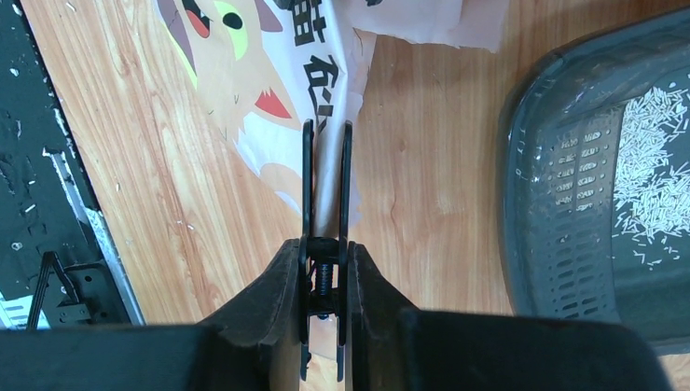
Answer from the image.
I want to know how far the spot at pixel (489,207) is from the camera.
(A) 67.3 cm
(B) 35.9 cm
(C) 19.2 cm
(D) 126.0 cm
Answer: (B)
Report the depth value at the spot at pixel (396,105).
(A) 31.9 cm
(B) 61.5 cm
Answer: (A)
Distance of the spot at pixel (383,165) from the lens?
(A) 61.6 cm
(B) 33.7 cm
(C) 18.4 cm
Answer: (B)
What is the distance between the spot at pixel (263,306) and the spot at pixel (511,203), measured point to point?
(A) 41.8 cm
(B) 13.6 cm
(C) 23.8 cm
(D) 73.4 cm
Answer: (C)
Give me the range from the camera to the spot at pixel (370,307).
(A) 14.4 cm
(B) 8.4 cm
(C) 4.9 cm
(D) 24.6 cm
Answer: (B)
